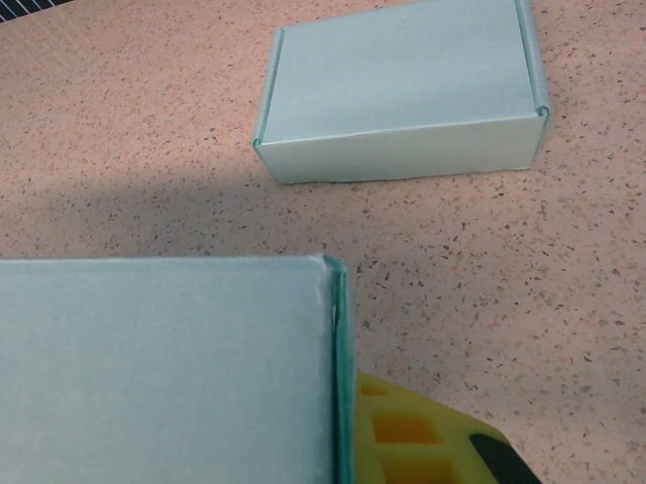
The spot at (392, 212) lies at a distance from the upright side wall at pixel (339, 383) of about 0.181 m.
Of the upright side wall at pixel (339, 383) and the spot at (392, 212), the one sitting further away is the spot at (392, 212).
The spot at (422, 194) sits 0.228 m from the camera.
The camera is separated from the spot at (488, 436) by 0.062 m.
The z-distance from the camera to the spot at (496, 102) is 0.191 m.
The spot at (466, 377) lies at a distance from the spot at (342, 141) of about 0.132 m.
Given the spot at (342, 141) and the spot at (466, 377), the farther one from the lens is the spot at (342, 141).
From the viewpoint of this photo, the spot at (190, 211) is 0.268 m away.
